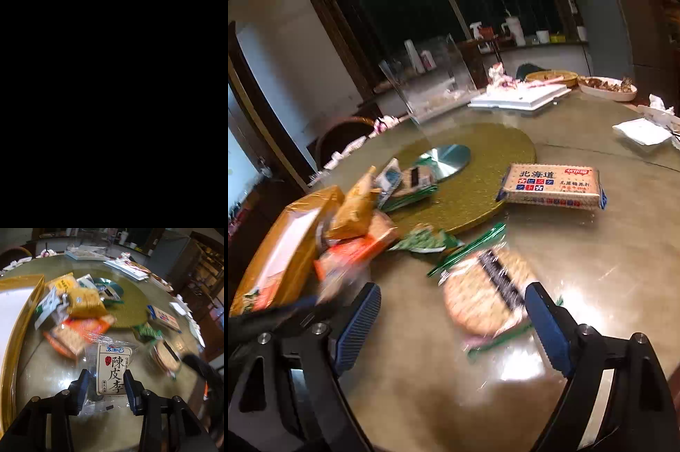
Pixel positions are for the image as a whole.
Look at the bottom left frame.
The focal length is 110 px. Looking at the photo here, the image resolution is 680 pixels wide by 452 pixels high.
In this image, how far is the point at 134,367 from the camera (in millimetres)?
214

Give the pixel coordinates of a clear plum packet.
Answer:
(113,366)

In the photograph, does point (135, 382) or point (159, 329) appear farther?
point (159, 329)

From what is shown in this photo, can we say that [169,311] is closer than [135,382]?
No

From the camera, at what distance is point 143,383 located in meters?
0.20

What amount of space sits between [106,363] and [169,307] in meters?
0.50

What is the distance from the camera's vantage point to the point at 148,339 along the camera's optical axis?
0.680 feet

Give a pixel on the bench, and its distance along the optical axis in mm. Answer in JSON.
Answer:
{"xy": [52, 374], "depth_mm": 150}

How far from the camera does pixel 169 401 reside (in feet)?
0.22

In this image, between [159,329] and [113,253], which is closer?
[159,329]

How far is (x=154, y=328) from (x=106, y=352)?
245mm

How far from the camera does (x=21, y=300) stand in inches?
6.44

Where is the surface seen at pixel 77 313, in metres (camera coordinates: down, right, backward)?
(-0.040, -0.051, -0.151)

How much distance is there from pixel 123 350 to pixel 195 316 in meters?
1.53

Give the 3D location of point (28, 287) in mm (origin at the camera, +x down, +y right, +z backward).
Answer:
(-141, -212, -183)

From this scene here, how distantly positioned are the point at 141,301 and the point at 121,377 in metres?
0.30

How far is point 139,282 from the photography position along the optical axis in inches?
19.27

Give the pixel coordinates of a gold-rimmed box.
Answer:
[21, 311]

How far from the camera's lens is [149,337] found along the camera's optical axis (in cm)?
20.1

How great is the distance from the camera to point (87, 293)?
0.533 ft
